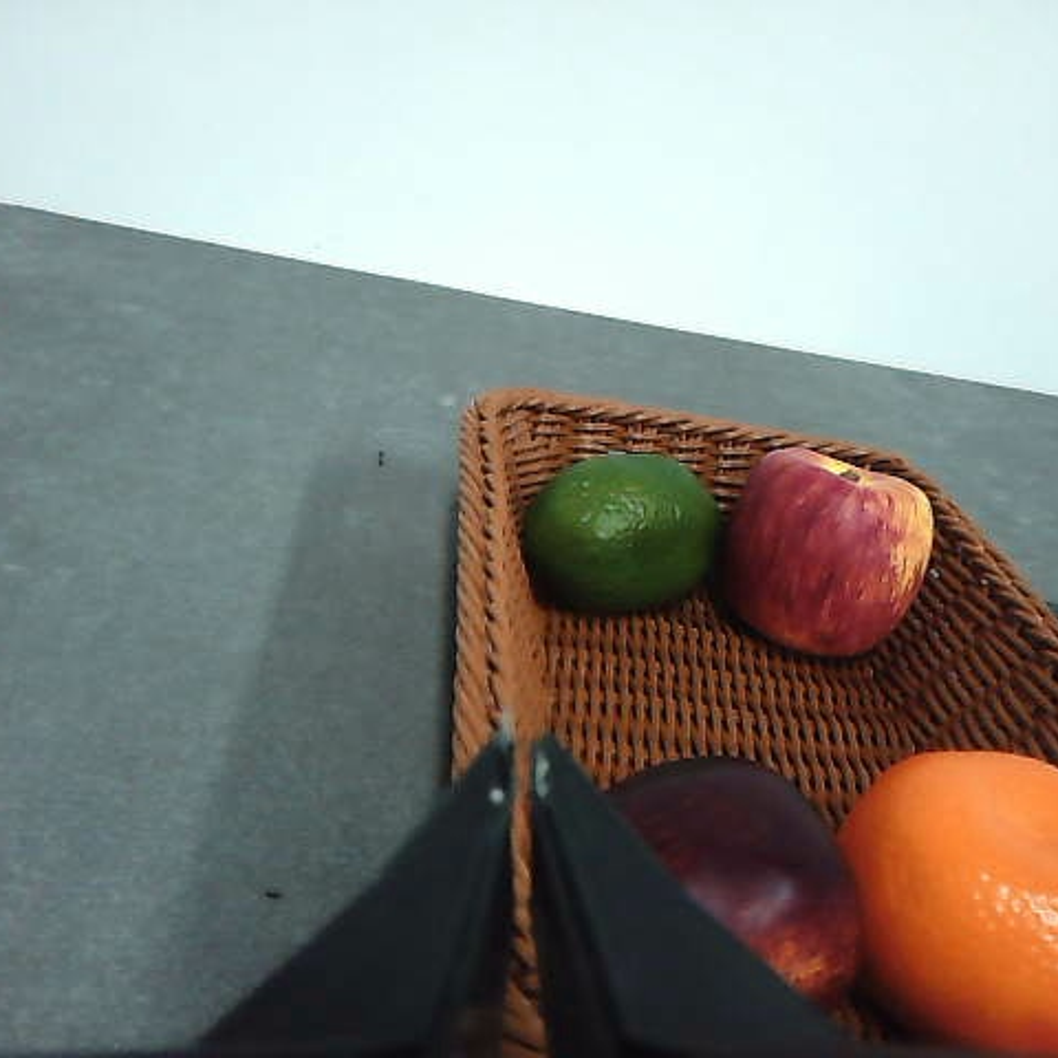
**Does the width of the apple at pixel (827, 549) exceed 20 cm?**
no

**What's the straight distance from the orange at pixel (1028, 915) over to the basket at pixel (979, 671) (cm)?**
14.0 cm

**What's the depth of the orange in this frame (cm)?**
20.9 cm

**Quick one: depth of the green fruit (cm)?**
34.4 cm

